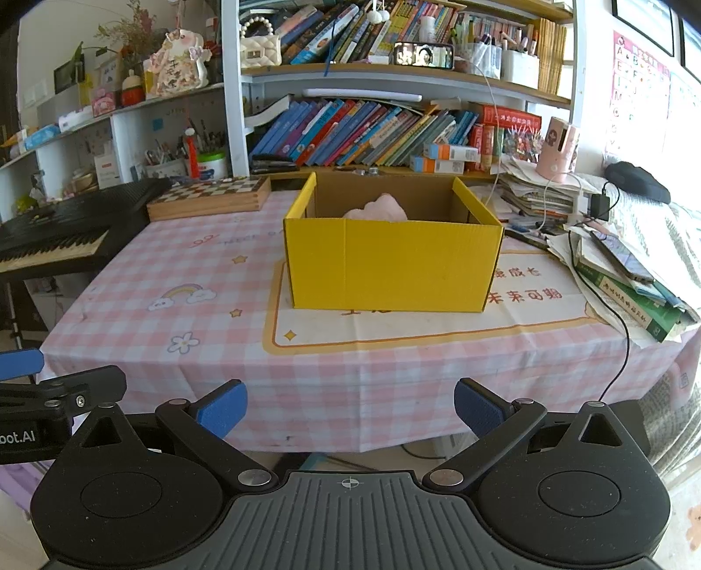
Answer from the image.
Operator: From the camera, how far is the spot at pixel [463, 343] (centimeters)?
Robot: about 35.0 centimeters
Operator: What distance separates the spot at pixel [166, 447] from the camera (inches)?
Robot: about 2.9 inches
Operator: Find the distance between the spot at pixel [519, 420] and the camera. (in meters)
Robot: about 0.075 meters
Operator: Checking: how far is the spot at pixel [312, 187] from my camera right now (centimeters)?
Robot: about 46.8 centimeters
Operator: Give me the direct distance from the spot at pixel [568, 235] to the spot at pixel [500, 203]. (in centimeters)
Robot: about 23.9 centimeters
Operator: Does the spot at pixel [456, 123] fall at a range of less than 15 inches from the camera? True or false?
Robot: false
